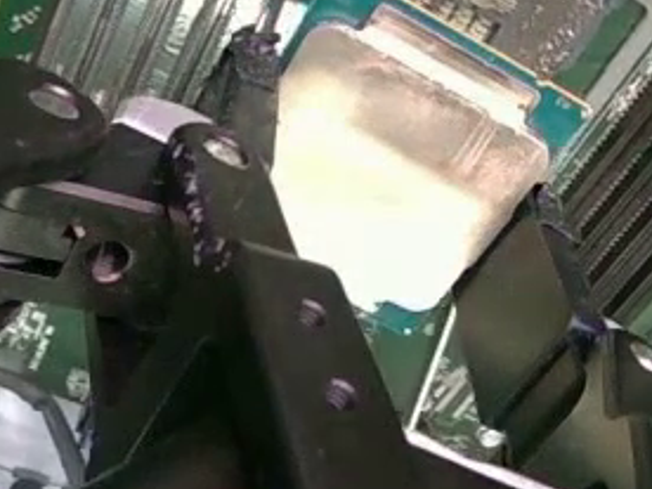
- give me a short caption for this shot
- a black gripper closing in on a shiny metal-topped chip among green circuit boards.
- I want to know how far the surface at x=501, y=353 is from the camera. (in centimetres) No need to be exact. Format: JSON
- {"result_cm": 14}
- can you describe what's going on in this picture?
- a black gripper reaches in over some computer hardware, with its jaws on either side of a shiny metal-topped chip on a teal base. around it there are green circuit boards and rows of ridged slots or fins. the light is glaring off the metal so part of it is washed out.
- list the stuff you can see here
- black gripper, shiny metal-topped chip, green circuit boards, ridged slots or fins
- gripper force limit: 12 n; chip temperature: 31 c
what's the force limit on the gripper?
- the gripper's force limit is 12 n.
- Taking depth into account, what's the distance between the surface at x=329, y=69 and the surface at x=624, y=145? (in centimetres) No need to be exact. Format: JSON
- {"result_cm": 10}
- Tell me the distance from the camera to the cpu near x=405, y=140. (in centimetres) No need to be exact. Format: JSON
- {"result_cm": 14}
